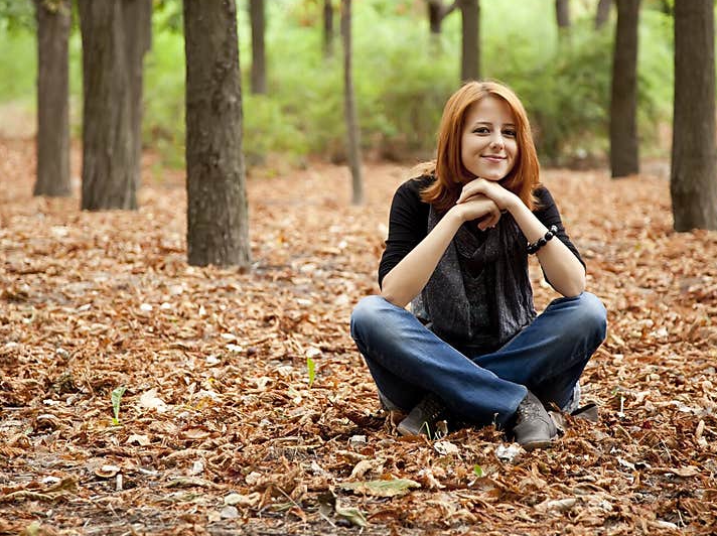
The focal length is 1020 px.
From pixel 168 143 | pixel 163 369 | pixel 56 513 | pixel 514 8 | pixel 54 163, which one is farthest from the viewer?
pixel 514 8

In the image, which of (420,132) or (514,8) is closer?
(420,132)

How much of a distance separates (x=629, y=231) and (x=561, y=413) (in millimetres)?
6007

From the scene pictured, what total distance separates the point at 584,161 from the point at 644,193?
6506mm

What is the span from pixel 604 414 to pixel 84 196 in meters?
8.10

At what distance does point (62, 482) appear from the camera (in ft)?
12.0

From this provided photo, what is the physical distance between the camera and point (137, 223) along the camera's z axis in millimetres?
10259

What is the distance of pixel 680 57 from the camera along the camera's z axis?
30.7 feet

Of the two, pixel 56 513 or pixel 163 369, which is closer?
pixel 56 513

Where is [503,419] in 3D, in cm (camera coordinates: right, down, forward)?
(57, 59, 401)

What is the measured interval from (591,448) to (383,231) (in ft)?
20.0

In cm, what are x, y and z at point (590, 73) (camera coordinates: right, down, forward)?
(427, -358, 1890)

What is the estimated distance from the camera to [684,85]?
9.34 metres

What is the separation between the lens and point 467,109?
4.06 metres

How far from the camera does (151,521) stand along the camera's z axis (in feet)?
10.9

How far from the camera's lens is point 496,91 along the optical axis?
405 cm

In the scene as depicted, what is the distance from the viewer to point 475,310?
4.18 m

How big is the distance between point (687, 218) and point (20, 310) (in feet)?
19.7

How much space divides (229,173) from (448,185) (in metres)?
3.74

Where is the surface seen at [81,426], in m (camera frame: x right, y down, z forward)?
(-1.18, 0.67, 4.34)

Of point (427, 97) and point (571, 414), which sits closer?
point (571, 414)

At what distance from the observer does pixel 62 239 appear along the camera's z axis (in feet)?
29.8

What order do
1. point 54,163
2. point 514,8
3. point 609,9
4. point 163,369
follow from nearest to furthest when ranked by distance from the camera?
point 163,369
point 54,163
point 609,9
point 514,8
